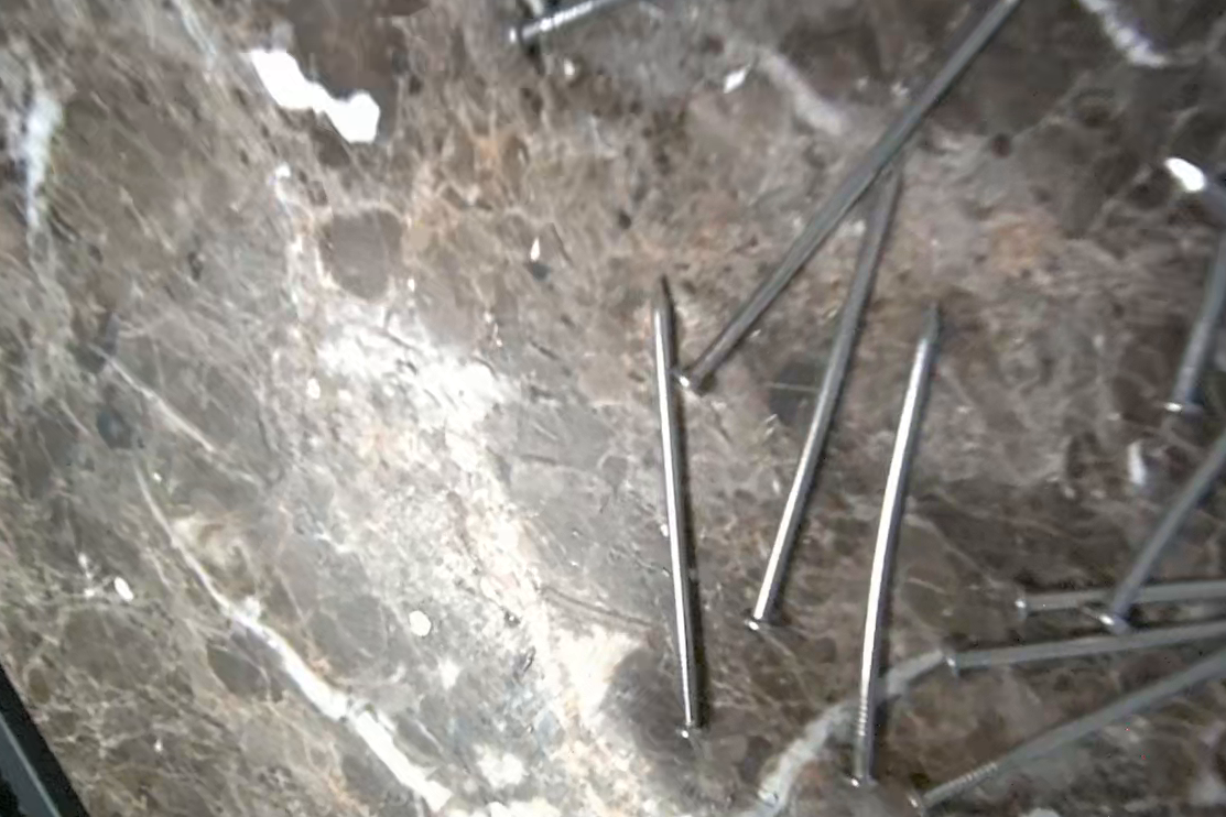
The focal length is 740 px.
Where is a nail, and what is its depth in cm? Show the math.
Position in the image: (930, 334)
Edge pixels: (855, 781), (923, 328)
Size in the image = √((923 - 855)² + (781 - 328)²) = 458 px
True size ≈ 7.1 cm
Depth = focal length · true size / size in the image = 740 · 7.1 / 458 = 11.5 cm
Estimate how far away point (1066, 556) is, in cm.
11.8
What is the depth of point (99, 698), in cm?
16.9
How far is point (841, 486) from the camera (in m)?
0.12
